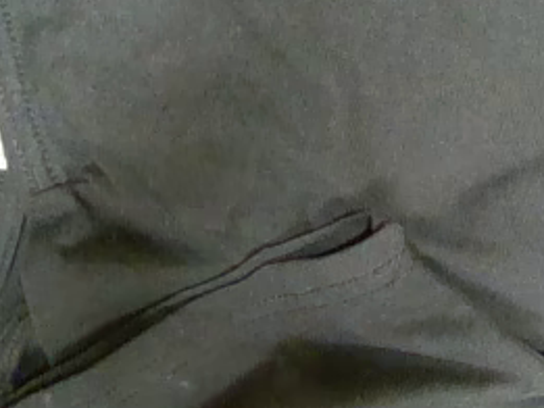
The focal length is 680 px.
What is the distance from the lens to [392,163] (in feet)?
0.781

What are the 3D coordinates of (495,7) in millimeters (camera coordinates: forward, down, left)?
(229, -68, -77)

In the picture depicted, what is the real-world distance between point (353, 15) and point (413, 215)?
7.2 cm

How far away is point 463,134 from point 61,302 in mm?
156

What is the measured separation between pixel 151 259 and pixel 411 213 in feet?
0.311

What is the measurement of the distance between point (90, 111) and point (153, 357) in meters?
0.090

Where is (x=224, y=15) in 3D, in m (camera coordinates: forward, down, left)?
(0.237, -0.063, 0.015)

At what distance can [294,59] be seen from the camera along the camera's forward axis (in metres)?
0.237

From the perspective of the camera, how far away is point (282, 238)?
0.245m

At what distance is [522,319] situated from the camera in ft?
0.785

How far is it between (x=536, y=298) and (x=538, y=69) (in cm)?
8.2

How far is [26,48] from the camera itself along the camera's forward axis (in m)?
0.243

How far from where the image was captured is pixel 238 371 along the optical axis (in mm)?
252

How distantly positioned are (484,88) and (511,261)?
2.47 inches

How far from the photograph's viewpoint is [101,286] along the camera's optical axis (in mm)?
252

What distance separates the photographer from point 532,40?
0.229 m

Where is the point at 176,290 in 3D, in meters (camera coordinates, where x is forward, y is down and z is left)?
(0.250, 0.032, 0.034)

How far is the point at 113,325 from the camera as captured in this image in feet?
0.831
